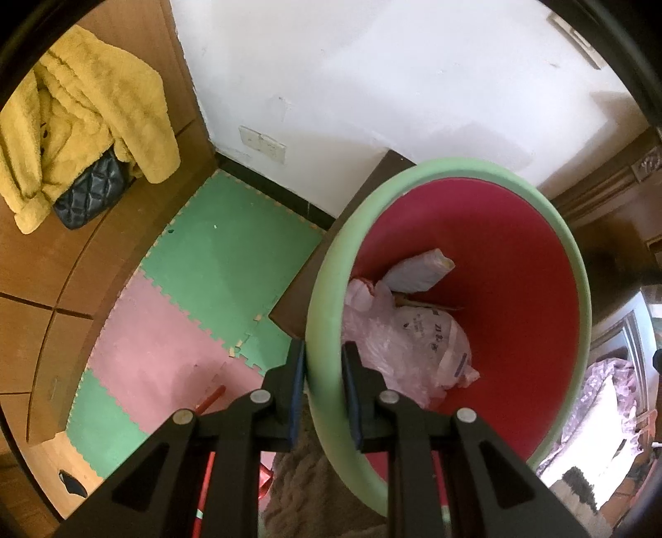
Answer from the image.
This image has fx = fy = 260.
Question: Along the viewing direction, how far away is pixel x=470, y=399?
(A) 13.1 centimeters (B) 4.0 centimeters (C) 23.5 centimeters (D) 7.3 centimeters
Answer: C

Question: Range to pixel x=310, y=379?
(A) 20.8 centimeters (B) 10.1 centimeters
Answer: B

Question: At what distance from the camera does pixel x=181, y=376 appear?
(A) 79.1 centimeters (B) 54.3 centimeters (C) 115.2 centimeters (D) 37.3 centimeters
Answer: A

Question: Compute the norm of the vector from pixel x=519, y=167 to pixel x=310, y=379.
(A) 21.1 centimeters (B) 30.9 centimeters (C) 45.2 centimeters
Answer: C

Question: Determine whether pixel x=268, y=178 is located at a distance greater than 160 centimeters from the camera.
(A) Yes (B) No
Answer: B

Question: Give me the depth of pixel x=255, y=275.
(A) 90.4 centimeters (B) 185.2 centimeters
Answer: A

